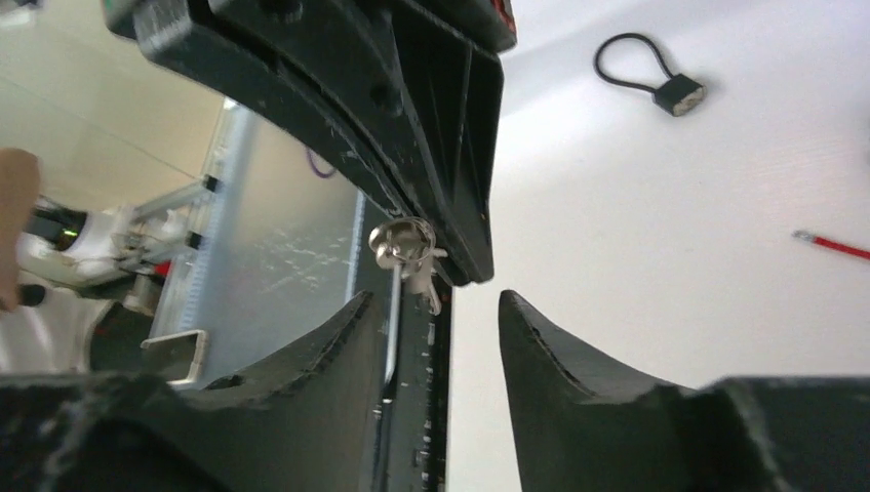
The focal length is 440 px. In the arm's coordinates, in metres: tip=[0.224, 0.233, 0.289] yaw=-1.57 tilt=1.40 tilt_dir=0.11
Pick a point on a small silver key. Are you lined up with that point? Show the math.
Small silver key: pixel (419, 275)
Where the gripper would land if lowered vertically: (614, 405)
Offset right in the image ≈ -0.006 m
Offset up in the image ≈ 0.009 m
Image right, in the arm's axes = (cos(yaw), sin(yaw)) = (cos(-1.57), sin(-1.57)) = (0.001, -1.000)
Image up, in the arm's axes = (-sin(yaw), cos(yaw)) = (1.000, 0.001)
Move = offset right * image right + offset up * image up = -0.006 * (0.001, -1.000) + 0.009 * (1.000, 0.001) = (0.009, 0.006) m
Goal = tip + move = (0.224, 0.233) + (0.009, 0.006) = (0.233, 0.239) m
Distance to move = sqrt(0.009^2 + 0.006^2) = 0.011 m
Lined up (within 0.02 m)? 0.011 < 0.02, so yes
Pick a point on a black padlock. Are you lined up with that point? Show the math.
Black padlock: pixel (676, 94)
Where the gripper would land if lowered vertically: (614, 405)
Offset right in the image ≈ 0.111 m
Offset up in the image ≈ 0.268 m
Image right, in the arm's axes = (cos(yaw), sin(yaw)) = (cos(-1.57), sin(-1.57)) = (0.001, -1.000)
Image up, in the arm's axes = (-sin(yaw), cos(yaw)) = (1.000, 0.001)
Move = offset right * image right + offset up * image up = 0.111 * (0.001, -1.000) + 0.268 * (1.000, 0.001) = (0.268, -0.111) m
Goal = tip + move = (0.224, 0.233) + (0.268, -0.111) = (0.492, 0.122) m
Distance to move = sqrt(0.268^2 + (-0.111)^2) = 0.290 m
Lined up (within 0.02 m)? 0.290 >= 0.02, so no
